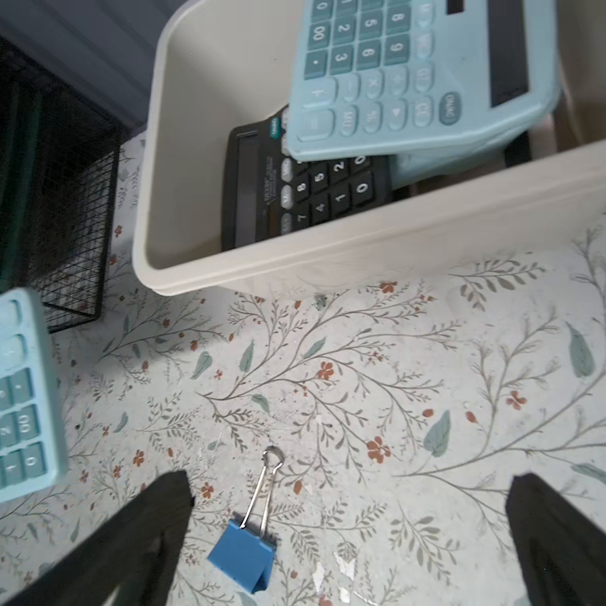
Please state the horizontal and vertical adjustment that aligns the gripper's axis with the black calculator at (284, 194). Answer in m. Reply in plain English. You point straight at the black calculator at (284, 194) after moving 0.053 m to the left and 0.038 m up.
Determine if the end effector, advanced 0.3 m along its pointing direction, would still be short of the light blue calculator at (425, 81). No
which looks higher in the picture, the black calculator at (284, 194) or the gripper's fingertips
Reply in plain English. The black calculator at (284, 194) is higher in the picture.
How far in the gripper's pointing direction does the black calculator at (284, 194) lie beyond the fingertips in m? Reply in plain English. The gripper's remaining advance to be level with the black calculator at (284, 194) is 0.195 m.
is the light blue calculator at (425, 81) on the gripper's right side Yes
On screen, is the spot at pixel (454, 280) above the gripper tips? Yes.
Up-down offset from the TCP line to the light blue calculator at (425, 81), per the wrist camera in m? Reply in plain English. The vertical component of the light blue calculator at (425, 81)'s offset from the gripper axis, in the wrist image, is 0.104 m up.
